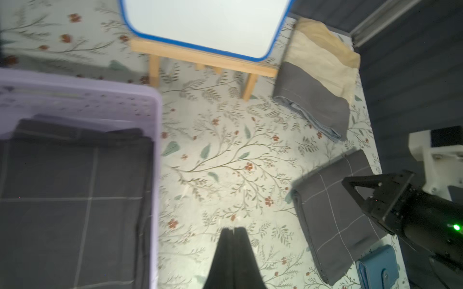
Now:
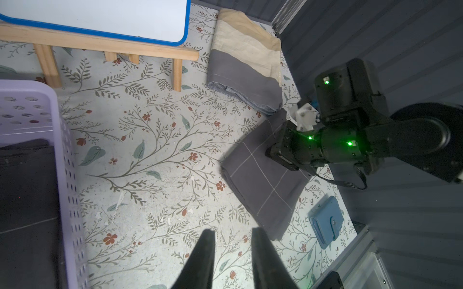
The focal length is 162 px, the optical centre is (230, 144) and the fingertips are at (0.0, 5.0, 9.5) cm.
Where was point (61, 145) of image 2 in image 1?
[160, 143]
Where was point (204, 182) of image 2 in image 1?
[255, 193]
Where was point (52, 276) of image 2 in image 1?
[134, 242]
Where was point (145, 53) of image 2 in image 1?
[231, 68]
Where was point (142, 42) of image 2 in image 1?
[230, 57]
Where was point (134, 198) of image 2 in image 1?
[195, 194]
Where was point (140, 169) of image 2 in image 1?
[203, 168]
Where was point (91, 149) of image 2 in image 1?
[170, 143]
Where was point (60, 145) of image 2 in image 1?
[158, 141]
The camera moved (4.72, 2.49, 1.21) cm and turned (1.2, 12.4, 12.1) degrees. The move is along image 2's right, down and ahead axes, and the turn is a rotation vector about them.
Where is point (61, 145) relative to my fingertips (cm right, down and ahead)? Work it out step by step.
Same point in image 1: (160, 143)
Lens distortion: small
With the camera's turn undone = (160, 143) rotated by (-1.2, -12.4, -12.1) degrees = (115, 167)
Parallax in x = 115 - 61 = 54 px
Pixels from centre = 115 - 230 = -115 px
Depth = (focal length · move right - pixels from centre · move ahead) / parallax = (162 · 4.72 - (-115) · 1.21) / 54 = (764.64 - (-139.15)) / 54 = 903.79 / 54 = 16.7 cm
Right of the camera = (x - centre x) · depth / focal length = (61 - 230) · 16.7 / 162 = -17.4 cm
Down from the camera = (y - centre y) · depth / focal length = (145 - 144) · 16.7 / 162 = 0.1 cm
From the fingertips = (right, down, depth) - fingertips = (-17.4, 0.1, 16.7) - (0.0, 5.0, 9.5) = (-17.4, -4.9, 7.2) cm
Would the fingertips close on that exact spot? no
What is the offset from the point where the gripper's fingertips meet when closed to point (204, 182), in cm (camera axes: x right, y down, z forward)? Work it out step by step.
Same point in image 1: (255, 193)
Lens distortion: small
With the camera's turn undone = (255, 193) rotated by (-1.2, -12.4, -12.1) degrees = (230, 193)
Parallax in x = 230 - 204 = 26 px
Pixels from centre = 230 - 230 = 0 px
Depth = (focal length · move right - pixels from centre · move ahead) / parallax = (162 · 4.72 - 0 · 1.21) / 26 = (764.64 - 0) / 26 = 764.64 / 26 = 29.4 cm
Right of the camera ≈ -4.7 cm
Down from the camera ≈ 6.5 cm
From the fingertips = (right, down, depth) - fingertips = (-4.7, 6.5, 29.4) - (0.0, 5.0, 9.5) = (-4.7, 1.5, 19.9) cm
Would the fingertips close on that exact spot? no
